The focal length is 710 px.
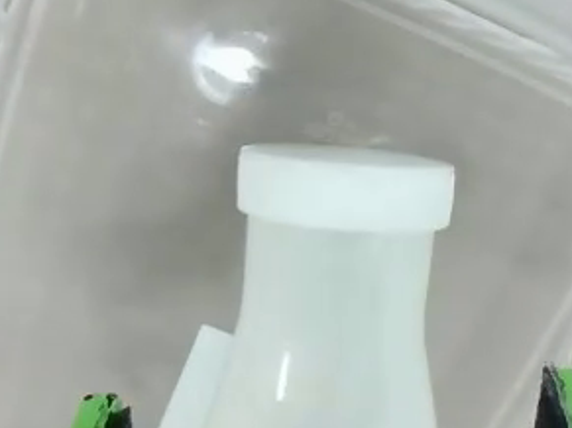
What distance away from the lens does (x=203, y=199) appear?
0.202 m

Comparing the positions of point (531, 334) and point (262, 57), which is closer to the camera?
point (262, 57)

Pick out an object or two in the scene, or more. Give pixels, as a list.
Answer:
- flask (323, 399)

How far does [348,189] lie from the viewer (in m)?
0.145

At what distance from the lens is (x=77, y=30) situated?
18.5 cm

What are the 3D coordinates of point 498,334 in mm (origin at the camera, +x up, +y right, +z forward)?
(-38, 67, 217)

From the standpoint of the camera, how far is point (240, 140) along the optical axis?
196 mm

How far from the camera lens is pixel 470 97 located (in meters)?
0.191

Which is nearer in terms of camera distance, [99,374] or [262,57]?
[262,57]

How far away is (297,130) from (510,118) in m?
0.060

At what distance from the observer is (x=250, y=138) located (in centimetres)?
19.6

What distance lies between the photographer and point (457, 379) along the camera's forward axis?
0.730 ft

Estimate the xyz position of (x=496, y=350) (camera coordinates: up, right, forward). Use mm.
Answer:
(-44, 67, 219)

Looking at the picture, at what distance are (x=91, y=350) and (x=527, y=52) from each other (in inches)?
6.29

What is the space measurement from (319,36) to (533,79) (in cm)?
6.1

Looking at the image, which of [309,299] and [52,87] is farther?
[52,87]

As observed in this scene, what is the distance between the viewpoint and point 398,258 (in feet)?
0.480

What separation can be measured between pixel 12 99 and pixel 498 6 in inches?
5.32
